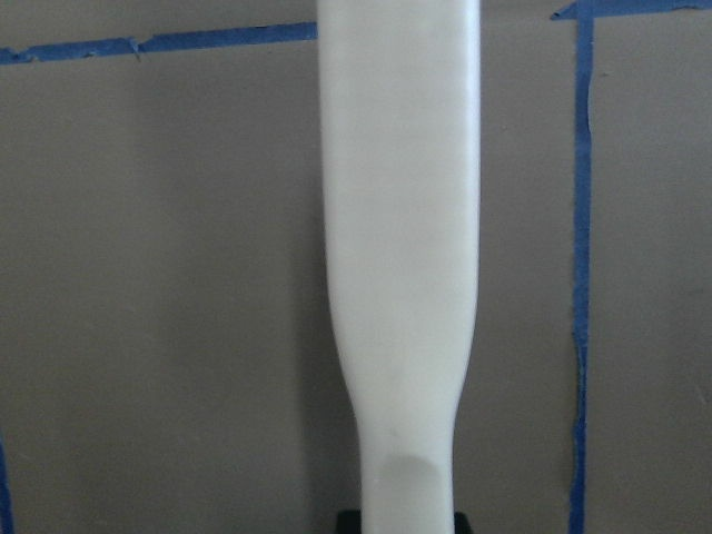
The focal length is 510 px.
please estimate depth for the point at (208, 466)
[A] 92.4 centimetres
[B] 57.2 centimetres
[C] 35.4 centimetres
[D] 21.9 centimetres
[C] 35.4 centimetres
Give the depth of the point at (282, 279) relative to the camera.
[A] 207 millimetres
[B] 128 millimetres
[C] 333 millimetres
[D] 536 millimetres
[C] 333 millimetres
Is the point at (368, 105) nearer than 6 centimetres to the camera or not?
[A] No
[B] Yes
[A] No
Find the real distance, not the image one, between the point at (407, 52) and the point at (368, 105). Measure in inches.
0.5 inches
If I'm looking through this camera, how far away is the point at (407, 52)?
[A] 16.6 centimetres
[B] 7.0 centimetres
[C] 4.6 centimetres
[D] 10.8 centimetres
[D] 10.8 centimetres
